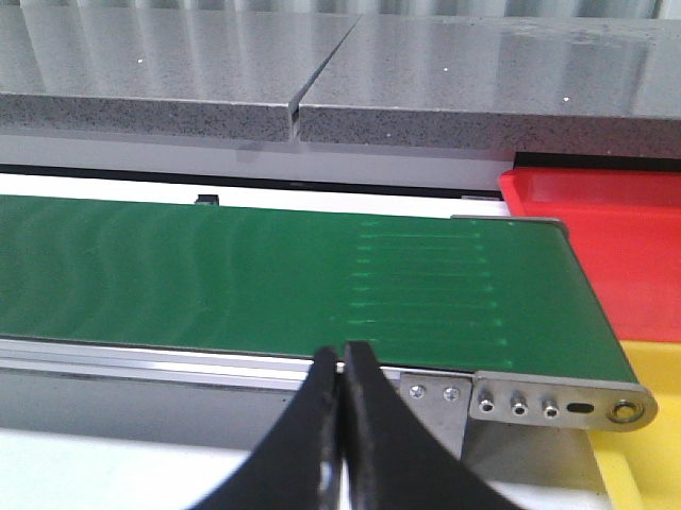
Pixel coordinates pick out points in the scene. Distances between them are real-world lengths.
Give me the direct distance from pixel (90, 281) to pixel (319, 79). No need to be exact. Tell me briefly.
0.38 m or so.
Find the real distance, not the image one, between pixel (621, 227) and pixel (59, 256). No need to be exact. Answer in a sentence.
They're about 0.47 m apart.
Can you tell how far pixel (19, 333) is from the camera? No need to be exact. Tell me briefly.
Maybe 0.27 m.
Give me the range from the camera to pixel (59, 256). No need to be exact. Answer in a sentence.
It's 0.33 m away.
